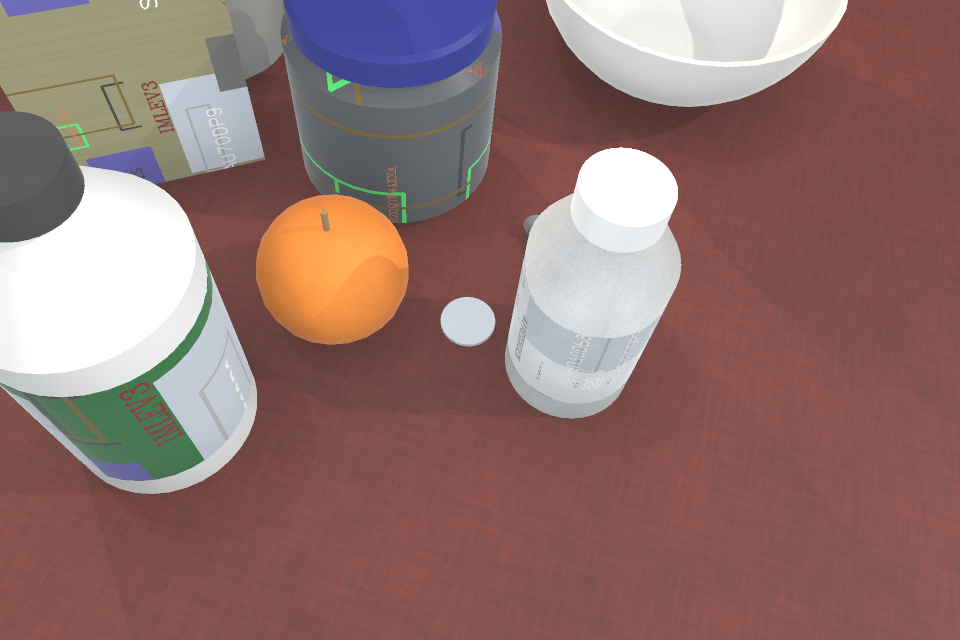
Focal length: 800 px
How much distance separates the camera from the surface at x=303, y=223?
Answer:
0.295 m
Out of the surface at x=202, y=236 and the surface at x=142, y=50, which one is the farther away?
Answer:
The surface at x=202, y=236
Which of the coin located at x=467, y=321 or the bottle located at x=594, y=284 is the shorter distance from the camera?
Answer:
The bottle
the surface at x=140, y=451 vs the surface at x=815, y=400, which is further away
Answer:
The surface at x=815, y=400
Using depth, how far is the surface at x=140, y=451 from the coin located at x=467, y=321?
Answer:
0.138 m
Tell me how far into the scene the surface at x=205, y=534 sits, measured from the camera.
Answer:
0.289 m
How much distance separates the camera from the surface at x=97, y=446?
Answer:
0.253 m
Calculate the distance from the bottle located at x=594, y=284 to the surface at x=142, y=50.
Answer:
0.198 m
